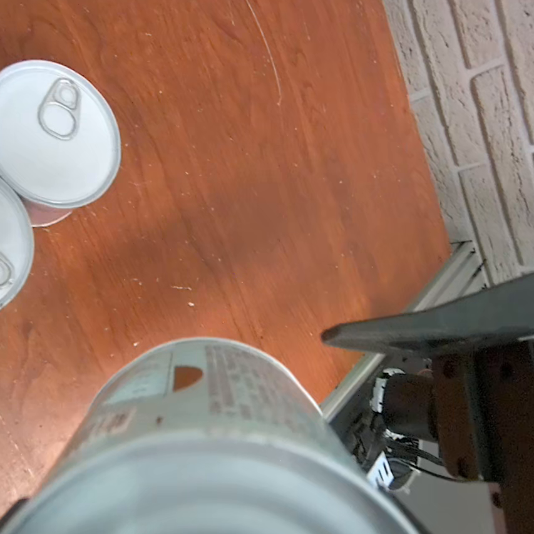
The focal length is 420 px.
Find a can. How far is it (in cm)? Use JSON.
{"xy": [44, 136], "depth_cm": 22.8}
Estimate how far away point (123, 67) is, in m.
0.32
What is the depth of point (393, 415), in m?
0.45
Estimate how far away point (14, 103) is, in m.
0.22
